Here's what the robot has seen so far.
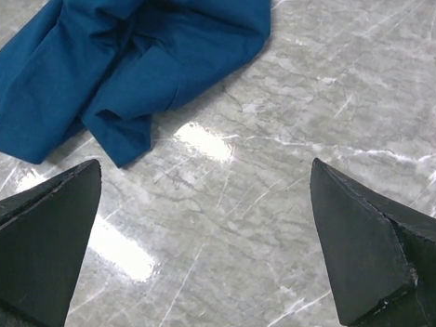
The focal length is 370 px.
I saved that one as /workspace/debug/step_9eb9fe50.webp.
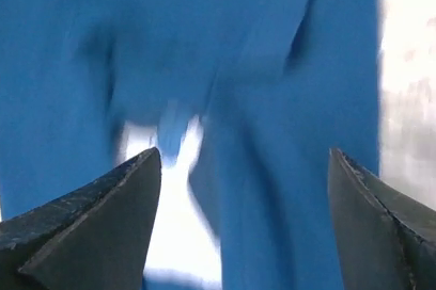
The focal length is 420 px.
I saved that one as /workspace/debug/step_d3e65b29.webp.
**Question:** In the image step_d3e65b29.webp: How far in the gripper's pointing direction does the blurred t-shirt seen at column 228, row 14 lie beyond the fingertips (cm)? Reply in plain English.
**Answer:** The blurred t-shirt seen at column 228, row 14: 8.5 cm.

